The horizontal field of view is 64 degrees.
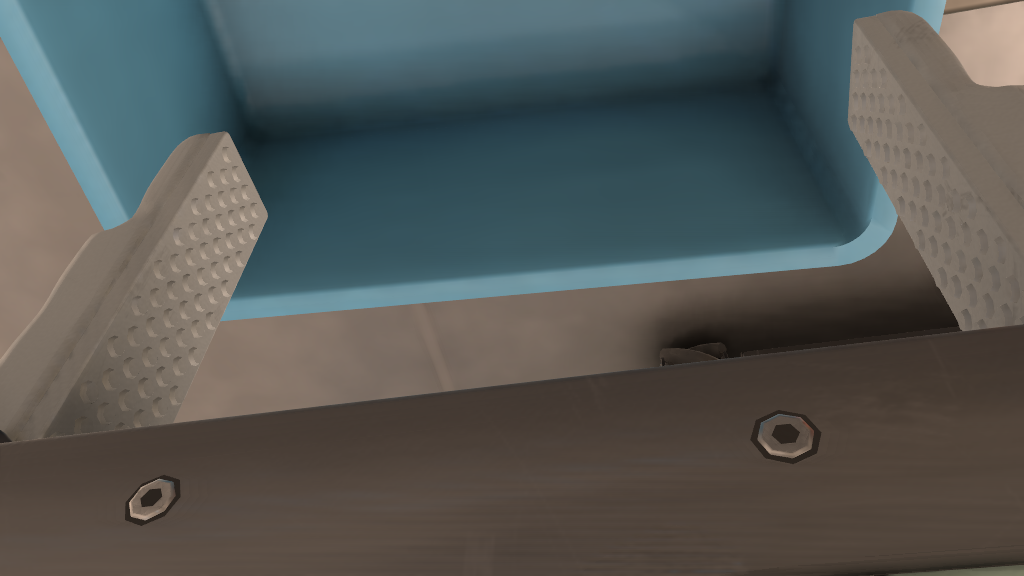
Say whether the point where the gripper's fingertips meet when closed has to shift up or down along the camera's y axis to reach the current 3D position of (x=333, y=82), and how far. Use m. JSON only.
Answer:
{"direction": "up", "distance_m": 0.066}

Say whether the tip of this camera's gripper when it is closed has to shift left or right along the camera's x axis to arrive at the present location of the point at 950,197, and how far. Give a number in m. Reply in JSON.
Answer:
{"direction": "right", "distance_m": 0.051}

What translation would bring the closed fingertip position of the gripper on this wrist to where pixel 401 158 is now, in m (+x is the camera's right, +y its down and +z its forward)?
(-0.053, -0.028, 0.216)

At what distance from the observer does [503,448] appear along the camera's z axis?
6.4 centimetres

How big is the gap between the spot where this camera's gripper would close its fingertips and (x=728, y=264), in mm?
161

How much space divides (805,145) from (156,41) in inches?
10.13

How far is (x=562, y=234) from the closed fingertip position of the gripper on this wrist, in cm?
16.0

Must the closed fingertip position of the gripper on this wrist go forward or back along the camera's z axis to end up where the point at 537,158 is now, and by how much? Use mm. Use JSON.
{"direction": "forward", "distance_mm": 203}

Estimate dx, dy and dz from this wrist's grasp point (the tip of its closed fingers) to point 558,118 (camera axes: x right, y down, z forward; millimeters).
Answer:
(18, -49, 227)

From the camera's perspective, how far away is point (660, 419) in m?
0.063

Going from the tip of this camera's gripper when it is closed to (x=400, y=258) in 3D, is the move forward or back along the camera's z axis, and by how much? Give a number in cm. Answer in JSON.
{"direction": "forward", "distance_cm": 15.9}

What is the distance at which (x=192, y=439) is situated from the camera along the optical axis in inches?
2.83

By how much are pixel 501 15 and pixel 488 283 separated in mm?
135

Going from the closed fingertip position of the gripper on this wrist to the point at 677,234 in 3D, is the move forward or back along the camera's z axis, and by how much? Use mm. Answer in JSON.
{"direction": "forward", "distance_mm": 150}

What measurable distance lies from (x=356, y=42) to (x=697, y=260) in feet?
0.612

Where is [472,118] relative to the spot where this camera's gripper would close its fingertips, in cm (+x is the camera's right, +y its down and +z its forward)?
(-2.2, -5.0, 23.7)

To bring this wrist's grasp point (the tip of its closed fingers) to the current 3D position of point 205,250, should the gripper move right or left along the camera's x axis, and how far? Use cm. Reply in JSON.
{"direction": "left", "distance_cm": 5.5}

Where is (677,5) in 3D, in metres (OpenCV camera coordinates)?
(0.072, -0.124, 0.358)

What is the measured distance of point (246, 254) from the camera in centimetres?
15.3

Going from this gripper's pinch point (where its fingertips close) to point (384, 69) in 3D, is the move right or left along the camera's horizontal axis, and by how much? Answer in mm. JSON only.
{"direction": "left", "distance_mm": 62}
